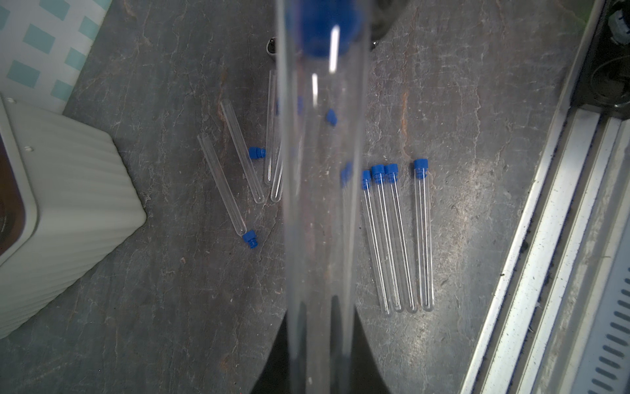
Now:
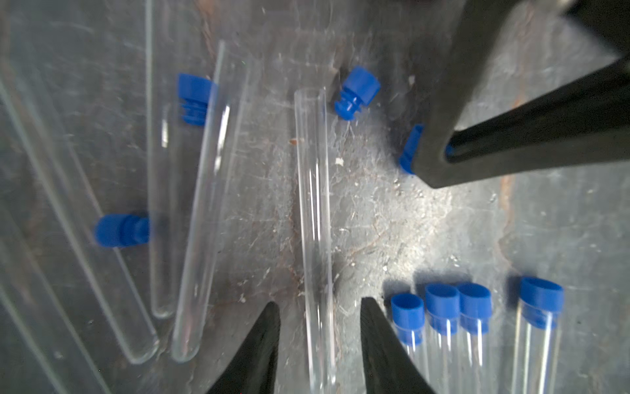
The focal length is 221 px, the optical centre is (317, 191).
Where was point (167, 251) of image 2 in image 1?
[269, 161]
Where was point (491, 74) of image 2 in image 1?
[393, 84]
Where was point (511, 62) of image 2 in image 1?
[400, 79]
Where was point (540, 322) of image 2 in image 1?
[420, 175]
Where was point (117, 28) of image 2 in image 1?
[257, 86]
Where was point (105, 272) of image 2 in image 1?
[246, 171]
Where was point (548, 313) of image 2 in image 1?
[421, 170]
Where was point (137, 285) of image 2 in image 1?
[257, 175]
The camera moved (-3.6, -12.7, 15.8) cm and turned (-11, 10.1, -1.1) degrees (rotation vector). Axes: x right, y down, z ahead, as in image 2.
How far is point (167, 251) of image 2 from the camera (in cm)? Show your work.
Match in image 1: (269, 161)
Lens distortion: small
With the camera's turn undone = (269, 161) rotated by (11, -10.1, 1.1) degrees = (224, 111)
Parallax in y = 111 - 251 = -140 px
Pixels from centre = 111 - 191 = -80 px
Depth = (focal length * move down - pixels from centre * move ahead) / parallax = (221 * (-12.7) - (-80) * 15.8) / (-140) = (-2806.7 - (-1264)) / (-140) = -1542.7 / (-140) = 11.0 cm
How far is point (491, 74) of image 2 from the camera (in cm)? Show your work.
Match in image 1: (393, 84)
Lens distortion: small, but non-square pixels can throw off triangulation
Depth: about 11.0 cm
